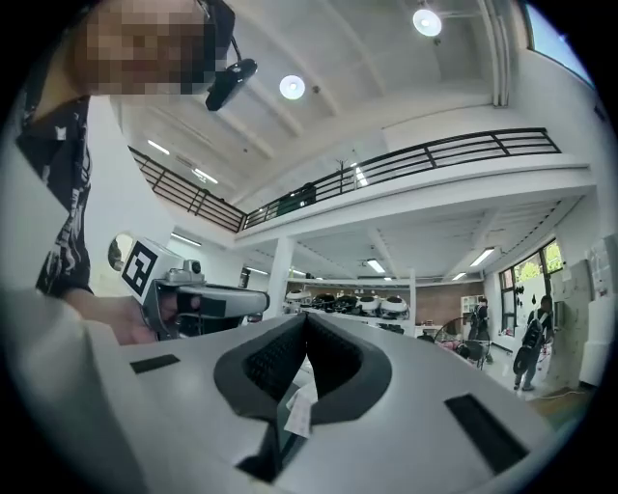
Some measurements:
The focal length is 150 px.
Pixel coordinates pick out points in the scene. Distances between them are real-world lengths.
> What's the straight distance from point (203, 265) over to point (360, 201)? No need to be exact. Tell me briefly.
They're about 17 ft apart.
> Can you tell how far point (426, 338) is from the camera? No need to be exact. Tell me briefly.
It's 5 ft away.
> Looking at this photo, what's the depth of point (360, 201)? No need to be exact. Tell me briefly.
Looks like 7 ft.
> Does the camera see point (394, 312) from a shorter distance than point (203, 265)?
Yes.
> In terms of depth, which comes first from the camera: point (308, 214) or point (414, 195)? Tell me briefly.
Point (414, 195) is the nearer one.
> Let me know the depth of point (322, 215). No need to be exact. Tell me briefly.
8 ft, roughly.
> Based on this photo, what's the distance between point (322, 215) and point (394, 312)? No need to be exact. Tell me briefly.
Estimated: 6 ft.
